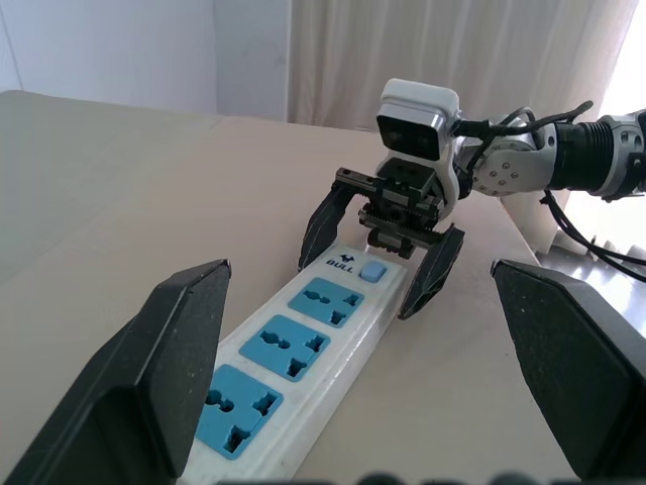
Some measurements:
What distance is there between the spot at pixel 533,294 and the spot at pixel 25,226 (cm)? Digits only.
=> 42.9
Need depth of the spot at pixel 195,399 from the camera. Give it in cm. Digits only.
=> 7.7
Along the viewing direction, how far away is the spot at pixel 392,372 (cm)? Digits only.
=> 23.9
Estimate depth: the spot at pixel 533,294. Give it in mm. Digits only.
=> 84
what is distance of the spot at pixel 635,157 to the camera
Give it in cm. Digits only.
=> 29.5
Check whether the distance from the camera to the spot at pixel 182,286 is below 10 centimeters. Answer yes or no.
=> Yes.
